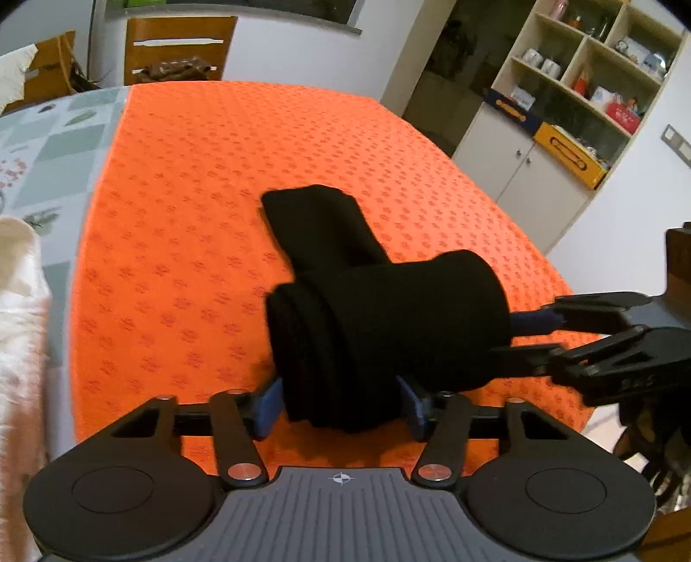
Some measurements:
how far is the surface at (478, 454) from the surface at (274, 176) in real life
33.2 centimetres.
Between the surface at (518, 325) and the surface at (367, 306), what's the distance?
12.8 centimetres.
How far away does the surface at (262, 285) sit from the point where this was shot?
23.5 centimetres.
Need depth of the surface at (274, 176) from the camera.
33.7 centimetres.
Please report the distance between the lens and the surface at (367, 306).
15.3 centimetres.
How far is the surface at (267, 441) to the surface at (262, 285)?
11.6 centimetres.
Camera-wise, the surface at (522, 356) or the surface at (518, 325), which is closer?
The surface at (522, 356).
